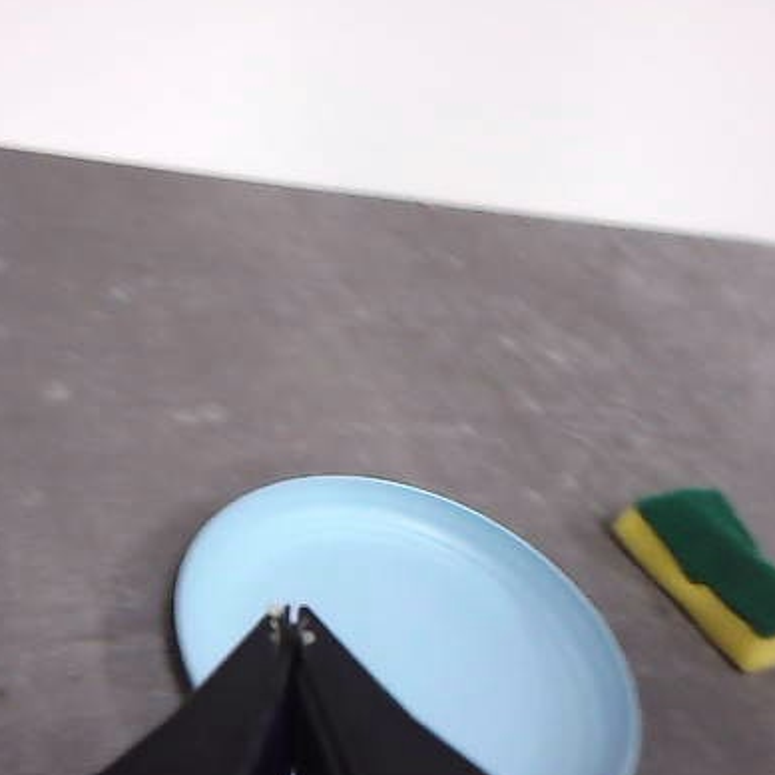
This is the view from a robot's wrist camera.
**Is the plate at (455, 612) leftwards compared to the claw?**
nope

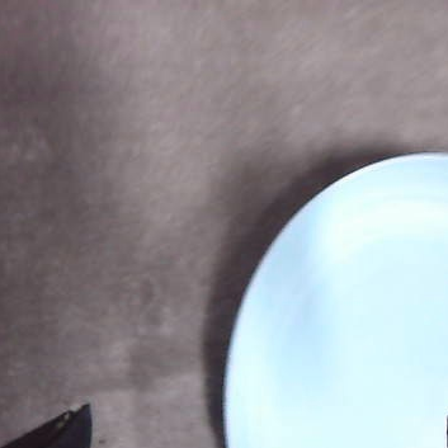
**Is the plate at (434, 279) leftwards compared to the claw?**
nope

